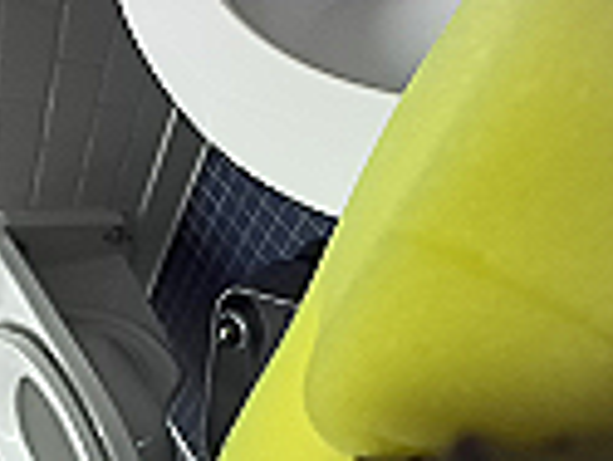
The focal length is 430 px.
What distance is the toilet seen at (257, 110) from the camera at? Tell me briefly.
Roughly 28.8 centimetres from the viewpoint.
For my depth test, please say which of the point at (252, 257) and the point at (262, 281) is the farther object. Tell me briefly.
The point at (252, 257).
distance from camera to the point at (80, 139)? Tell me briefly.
I'd estimate 82.8 centimetres.
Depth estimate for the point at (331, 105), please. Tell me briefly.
Estimated at 25.6 centimetres.
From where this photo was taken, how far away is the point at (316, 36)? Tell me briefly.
Maybe 29.1 centimetres.
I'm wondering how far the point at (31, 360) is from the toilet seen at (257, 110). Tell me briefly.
approx 60.4 centimetres
